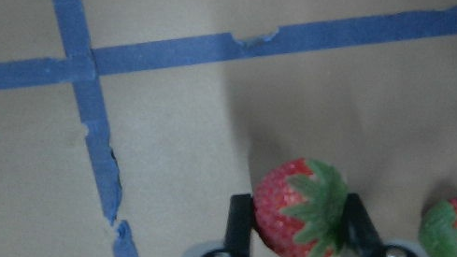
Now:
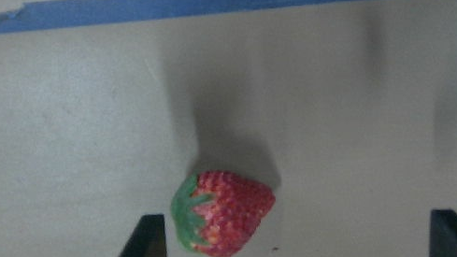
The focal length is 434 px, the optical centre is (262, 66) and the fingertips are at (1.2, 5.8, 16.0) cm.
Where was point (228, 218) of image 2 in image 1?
out of view
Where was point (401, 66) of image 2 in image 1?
out of view
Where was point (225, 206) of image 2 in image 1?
out of view
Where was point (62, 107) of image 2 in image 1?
[313, 125]
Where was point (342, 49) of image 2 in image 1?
out of view
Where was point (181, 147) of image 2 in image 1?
[420, 171]
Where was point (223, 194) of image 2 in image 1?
out of view
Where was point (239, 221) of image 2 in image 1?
out of view
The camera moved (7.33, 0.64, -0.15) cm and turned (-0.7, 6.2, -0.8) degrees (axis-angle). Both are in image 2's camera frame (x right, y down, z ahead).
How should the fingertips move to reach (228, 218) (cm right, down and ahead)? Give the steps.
Match in image 1: out of view, so can't triangulate
Depth ~ 15.2 cm
Right of the camera = (x - centre x) * depth / focal length = (228 - 262) * 15.2 / 434 = -1.2 cm
Down from the camera = (y - centre y) * depth / focal length = (218 - 66) * 15.2 / 434 = 5.3 cm
From the fingertips = (right, down, depth) - fingertips = (-1.2, 5.3, 15.2) - (1.2, 5.8, 16.0) = (-2.4, -0.5, -0.8) cm
Is that point where the fingertips would close? maybe
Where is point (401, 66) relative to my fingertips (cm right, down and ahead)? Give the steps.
Match in image 1: out of view, so can't triangulate
Depth ~ 17.1 cm
Right of the camera = (x - centre x) * depth / focal length = (401 - 262) * 17.1 / 434 = 5.5 cm
Down from the camera = (y - centre y) * depth / focal length = (66 - 66) * 17.1 / 434 = 0.0 cm
From the fingertips = (right, down, depth) - fingertips = (5.5, 0.0, 17.1) - (1.2, 5.8, 16.0) = (4.3, -5.8, 1.1) cm
Is that point where the fingertips would close? no
